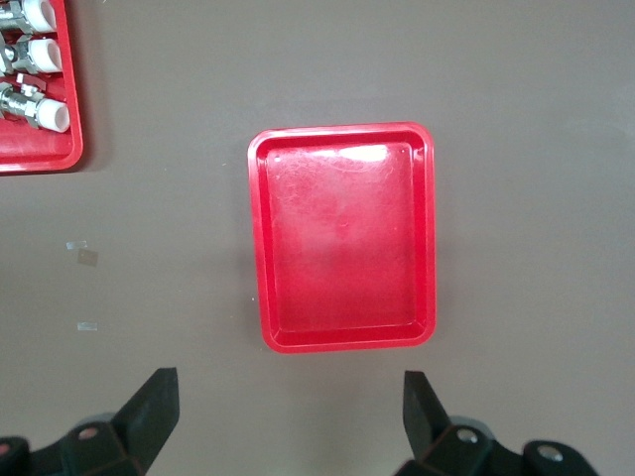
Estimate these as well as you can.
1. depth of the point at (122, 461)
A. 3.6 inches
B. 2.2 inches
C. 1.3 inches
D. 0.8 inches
A.
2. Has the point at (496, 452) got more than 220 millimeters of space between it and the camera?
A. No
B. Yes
A.
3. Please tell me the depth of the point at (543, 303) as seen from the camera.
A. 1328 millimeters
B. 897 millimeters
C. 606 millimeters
C.
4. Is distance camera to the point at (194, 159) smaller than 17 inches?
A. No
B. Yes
A.
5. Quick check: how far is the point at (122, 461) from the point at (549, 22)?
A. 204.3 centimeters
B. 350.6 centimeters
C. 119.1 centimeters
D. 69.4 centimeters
D.
